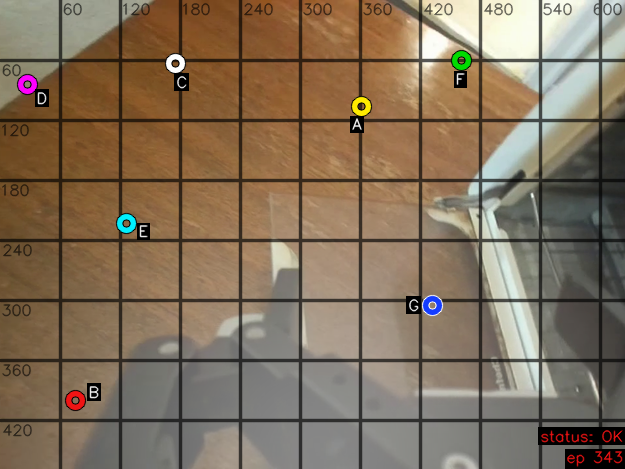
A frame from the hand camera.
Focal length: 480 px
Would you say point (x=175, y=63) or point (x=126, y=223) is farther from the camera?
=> Comparing point (x=175, y=63) with point (x=126, y=223), the object at greater depth is point (x=175, y=63).
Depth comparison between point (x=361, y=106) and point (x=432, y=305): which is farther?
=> Of point (x=361, y=106) and point (x=432, y=305), the one farther from the camera is point (x=361, y=106).
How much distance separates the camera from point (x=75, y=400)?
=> Point (x=75, y=400) appears at a camera distance of 27.6 cm.
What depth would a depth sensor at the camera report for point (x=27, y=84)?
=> Point (x=27, y=84) has a depth from the camera of 36.3 cm.
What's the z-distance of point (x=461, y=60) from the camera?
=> Seen from the camera, point (x=461, y=60) lies at a depth of 51.7 cm.
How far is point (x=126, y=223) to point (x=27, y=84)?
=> The direct distance between point (x=126, y=223) and point (x=27, y=84) works out to 13.6 cm.
